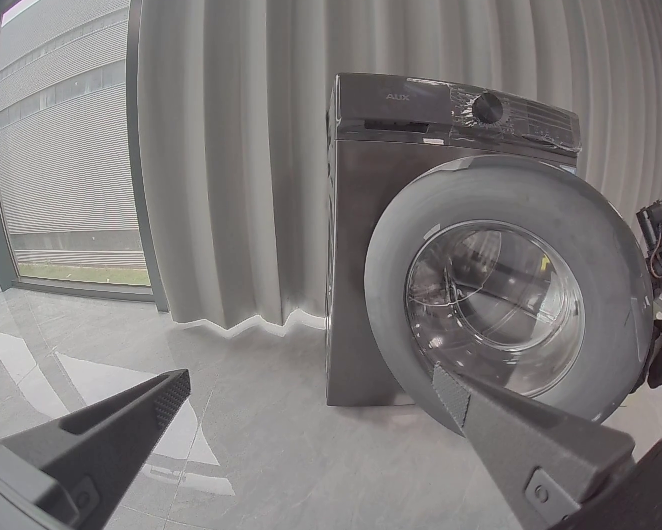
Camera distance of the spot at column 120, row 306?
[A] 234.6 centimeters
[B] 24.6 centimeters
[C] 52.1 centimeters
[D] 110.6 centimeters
D
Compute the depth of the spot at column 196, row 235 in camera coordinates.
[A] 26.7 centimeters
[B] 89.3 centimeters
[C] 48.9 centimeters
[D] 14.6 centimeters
B
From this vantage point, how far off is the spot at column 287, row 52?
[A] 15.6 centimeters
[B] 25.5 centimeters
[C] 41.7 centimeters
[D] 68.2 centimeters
D
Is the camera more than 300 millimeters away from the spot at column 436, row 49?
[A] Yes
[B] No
A
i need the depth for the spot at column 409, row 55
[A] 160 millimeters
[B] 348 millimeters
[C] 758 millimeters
C
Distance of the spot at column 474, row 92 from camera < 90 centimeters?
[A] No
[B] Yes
B
